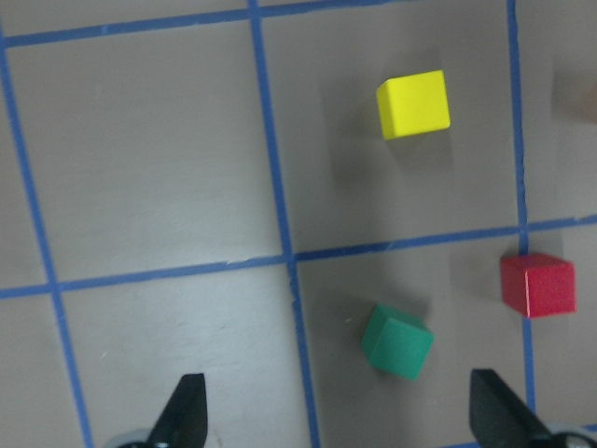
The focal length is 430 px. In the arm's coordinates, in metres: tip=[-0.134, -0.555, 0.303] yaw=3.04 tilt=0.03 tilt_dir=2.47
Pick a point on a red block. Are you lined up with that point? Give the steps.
Red block: at (537, 280)
Where the gripper would land: (304, 243)
Offset right in the picture ≈ 0.233 m
Offset up in the picture ≈ -0.034 m
Picture right, in the arm's axes = (cos(yaw), sin(yaw)) = (cos(3.04), sin(3.04)) = (-0.995, 0.101)
Picture up, in the arm's axes = (-sin(yaw), cos(yaw)) = (-0.101, -0.995)
Move = offset right × picture right + offset up × picture up = 0.233 × (-0.995, 0.101) + (-0.034) × (-0.101, -0.995) = (-0.228, 0.057) m
Goal = tip + move = (-0.134, -0.555) + (-0.228, 0.057) = (-0.362, -0.498) m
Distance to move = √((-0.228)² + 0.057²) = 0.235 m
Lined up (within 0.02 m)? 0.235 ≥ 0.02, so no
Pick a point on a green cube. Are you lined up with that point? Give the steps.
Green cube: at (396, 341)
Where the gripper would land: (304, 243)
Offset right in the picture ≈ 0.092 m
Offset up in the picture ≈ -0.095 m
Picture right, in the arm's axes = (cos(yaw), sin(yaw)) = (cos(3.04), sin(3.04)) = (-0.995, 0.101)
Picture up, in the arm's axes = (-sin(yaw), cos(yaw)) = (-0.101, -0.995)
Move = offset right × picture right + offset up × picture up = 0.092 × (-0.995, 0.101) + (-0.095) × (-0.101, -0.995) = (-0.082, 0.104) m
Goal = tip + move = (-0.134, -0.555) + (-0.082, 0.104) = (-0.216, -0.451) m
Distance to move = √((-0.082)² + 0.104²) = 0.132 m
Lined up (within 0.02 m)? 0.132 ≥ 0.02, so no
